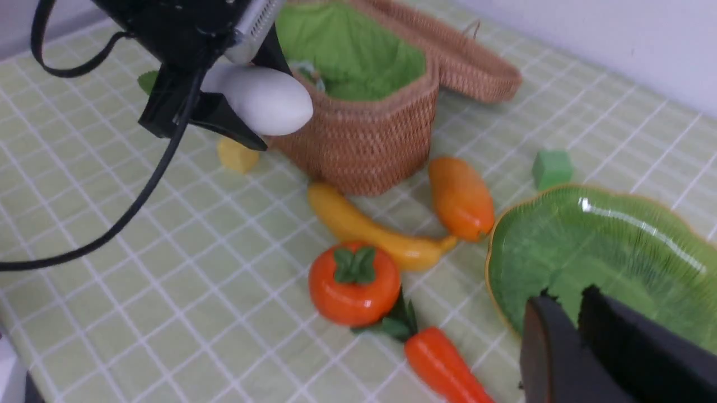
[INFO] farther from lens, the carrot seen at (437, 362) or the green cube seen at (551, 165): the green cube
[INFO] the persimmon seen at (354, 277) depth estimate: 46.0 cm
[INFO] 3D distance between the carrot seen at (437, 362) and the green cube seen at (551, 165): 30.2 cm
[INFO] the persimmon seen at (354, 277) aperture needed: 8.6 cm
